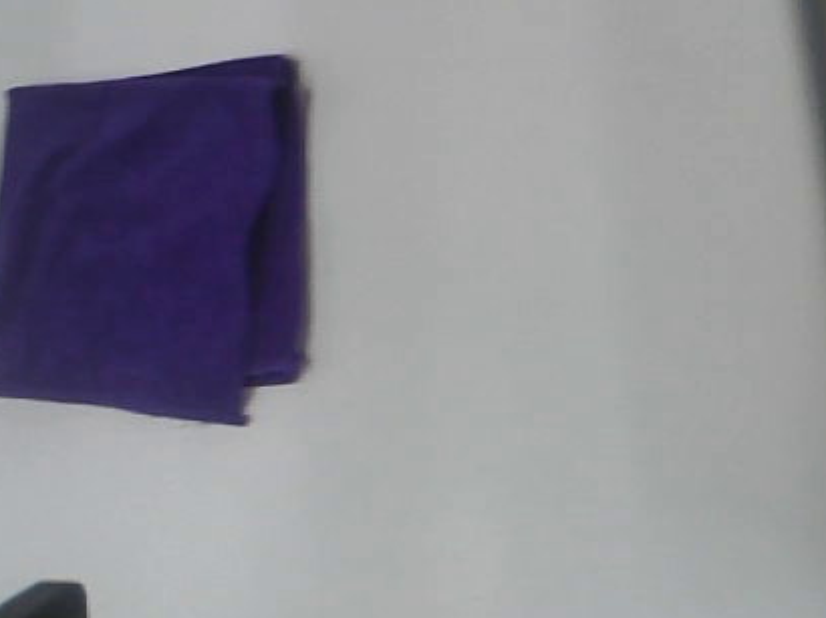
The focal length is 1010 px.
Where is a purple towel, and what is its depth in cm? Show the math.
Position in the image: (150, 288)
Opposite edges: (138, 412), (150, 78)
Size in the image = √((150 − 138)² + (412 − 78)²) = 334 px
True size ≈ 16.5 cm
Depth = focal length × true size / size in the image = 1010 × 16.5 / 334 = 49.9 cm
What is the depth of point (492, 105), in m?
0.46
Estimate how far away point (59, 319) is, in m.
0.49
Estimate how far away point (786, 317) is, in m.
0.41
